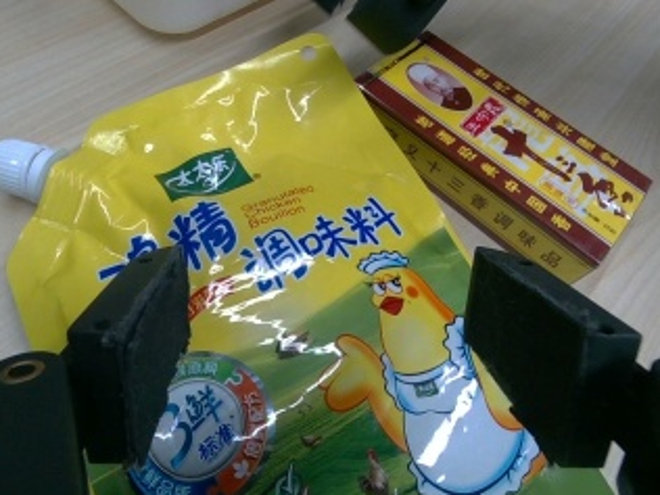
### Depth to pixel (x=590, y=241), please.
17.6 cm

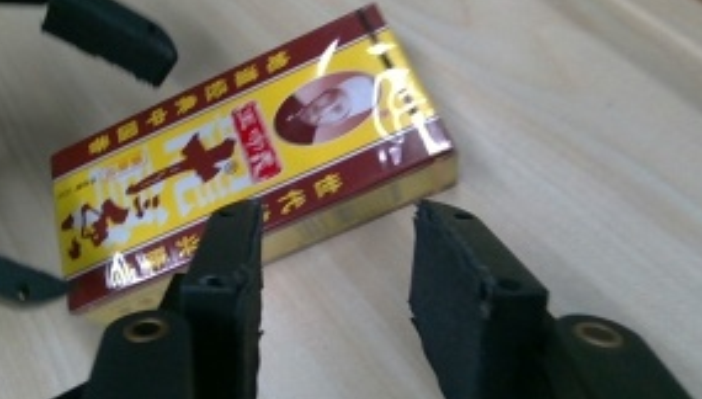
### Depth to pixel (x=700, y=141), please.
15.9 cm

